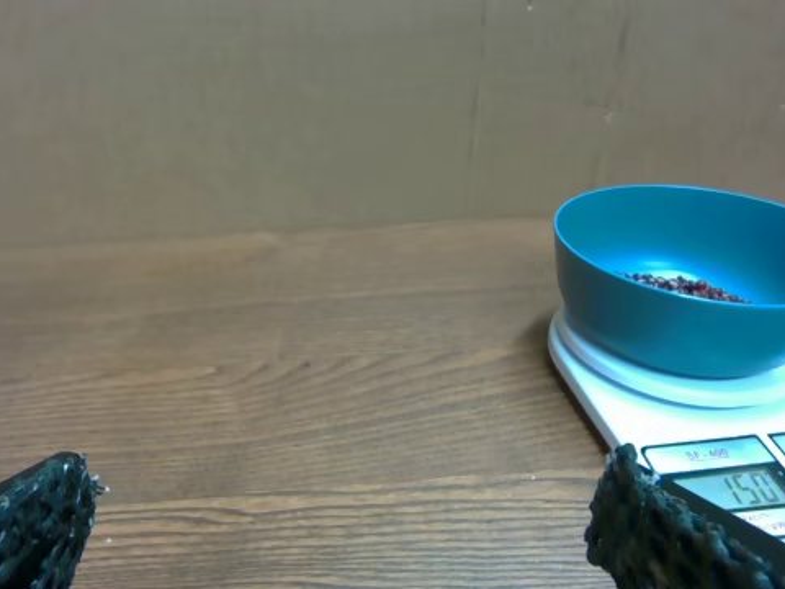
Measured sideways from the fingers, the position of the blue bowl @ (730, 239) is 27 centimeters right.
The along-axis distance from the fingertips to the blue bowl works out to 29 centimeters.
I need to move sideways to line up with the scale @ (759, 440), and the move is 22 centimeters right.
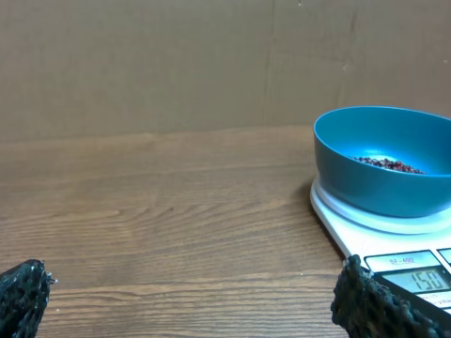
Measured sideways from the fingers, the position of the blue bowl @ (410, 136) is 27 centimeters right.
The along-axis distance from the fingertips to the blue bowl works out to 29 centimeters.
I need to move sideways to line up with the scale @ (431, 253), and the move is 22 centimeters right.
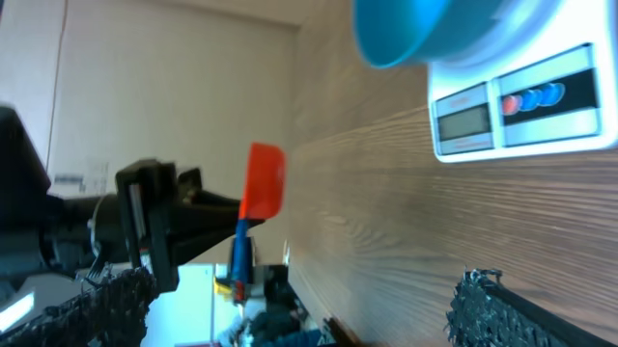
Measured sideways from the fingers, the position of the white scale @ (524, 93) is 16 centimeters right.
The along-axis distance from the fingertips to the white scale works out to 16 centimeters.
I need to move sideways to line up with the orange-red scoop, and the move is 3 centimeters left.
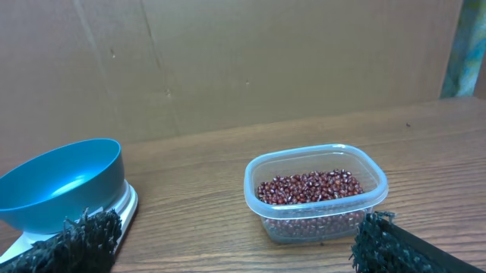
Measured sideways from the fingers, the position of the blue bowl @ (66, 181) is 29 centimeters left.
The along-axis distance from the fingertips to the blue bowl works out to 27 centimeters.
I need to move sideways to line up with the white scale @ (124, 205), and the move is 18 centimeters left.
